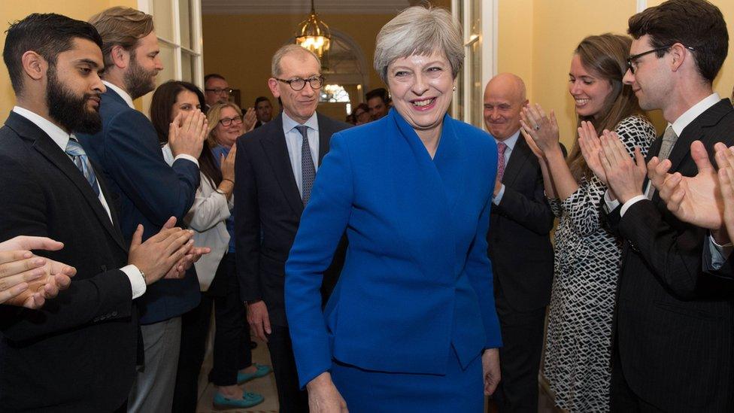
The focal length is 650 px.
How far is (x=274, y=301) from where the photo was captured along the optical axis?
2617 millimetres

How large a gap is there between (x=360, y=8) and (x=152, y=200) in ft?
37.0

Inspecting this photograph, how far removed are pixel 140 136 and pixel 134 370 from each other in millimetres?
748

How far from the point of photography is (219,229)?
126 inches

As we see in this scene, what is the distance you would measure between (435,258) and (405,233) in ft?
0.32

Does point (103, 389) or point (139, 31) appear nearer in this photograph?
point (103, 389)

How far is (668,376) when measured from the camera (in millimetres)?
1707

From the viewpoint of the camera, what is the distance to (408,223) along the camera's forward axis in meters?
1.56

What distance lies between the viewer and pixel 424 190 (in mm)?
1579

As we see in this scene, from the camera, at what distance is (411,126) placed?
1.66m

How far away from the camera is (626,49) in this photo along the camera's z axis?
240 cm

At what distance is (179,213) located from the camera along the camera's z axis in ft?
7.25

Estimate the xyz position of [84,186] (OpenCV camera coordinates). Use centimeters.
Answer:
(-73, -5, 168)

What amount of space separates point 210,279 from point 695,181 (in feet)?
7.47

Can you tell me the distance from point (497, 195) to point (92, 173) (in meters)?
1.53

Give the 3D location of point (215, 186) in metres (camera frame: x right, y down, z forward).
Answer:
(-0.78, -0.10, 3.32)

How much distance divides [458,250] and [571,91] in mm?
1204

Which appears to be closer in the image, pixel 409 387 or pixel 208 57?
pixel 409 387

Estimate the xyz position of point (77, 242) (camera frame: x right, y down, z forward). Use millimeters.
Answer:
(-725, 91, 1619)

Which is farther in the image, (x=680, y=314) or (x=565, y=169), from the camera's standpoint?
(x=565, y=169)

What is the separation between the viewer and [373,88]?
44.8 feet

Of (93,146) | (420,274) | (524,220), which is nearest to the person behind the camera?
(420,274)

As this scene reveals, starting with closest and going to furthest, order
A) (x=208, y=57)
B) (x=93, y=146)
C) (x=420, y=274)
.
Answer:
(x=420, y=274), (x=93, y=146), (x=208, y=57)
